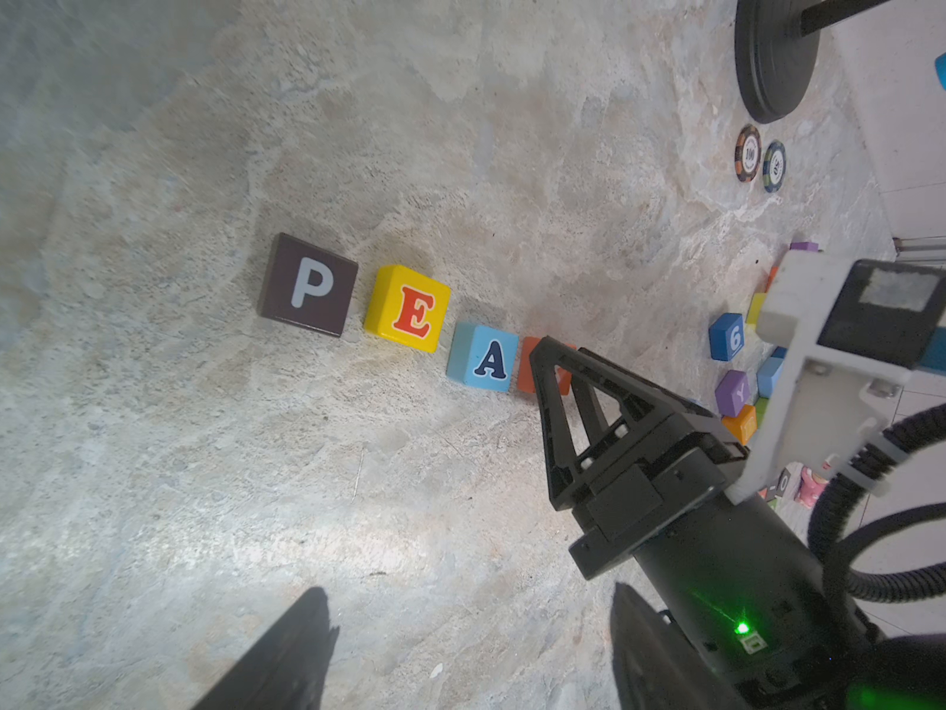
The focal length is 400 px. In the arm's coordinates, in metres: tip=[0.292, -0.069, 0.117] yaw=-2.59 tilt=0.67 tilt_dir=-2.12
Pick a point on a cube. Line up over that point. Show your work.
Cube: at (483, 348)
Spot straight below the gripper: (339, 455)
Gap right in the image ~ 0.067 m
Gap up in the image ~ 0.042 m
Image right, in the arm's axes = (cos(yaw), sin(yaw)) = (cos(-2.59), sin(-2.59)) = (-0.852, -0.524)
Image up, in the arm's axes = (-sin(yaw), cos(yaw)) = (0.524, -0.852)
Move = gap right * image right + gap up * image up = 0.067 * (-0.852, -0.524) + 0.042 * (0.524, -0.852) = (-0.035, -0.071) m
Goal = tip + move = (0.292, -0.069) + (-0.035, -0.071) = (0.257, -0.140) m
Length of the move = sqrt((-0.035)**2 + (-0.071)**2) = 0.079 m
Lined up already (within 0.02 m)? 0.079 >= 0.02, so no
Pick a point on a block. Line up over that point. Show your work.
Block: at (404, 319)
Spot straight below the gripper: (339, 455)
Gap right in the image ~ 0.024 m
Gap up in the image ~ 0.057 m
Image right, in the arm's axes = (cos(yaw), sin(yaw)) = (cos(-2.59), sin(-2.59)) = (-0.852, -0.524)
Image up, in the arm's axes = (-sin(yaw), cos(yaw)) = (0.524, -0.852)
Move = gap right * image right + gap up * image up = 0.024 * (-0.852, -0.524) + 0.057 * (0.524, -0.852) = (0.009, -0.061) m
Goal = tip + move = (0.292, -0.069) + (0.009, -0.061) = (0.301, -0.130) m
Length of the move = sqrt(0.009**2 + (-0.061)**2) = 0.062 m
Lined up already (within 0.02 m)? 0.062 >= 0.02, so no
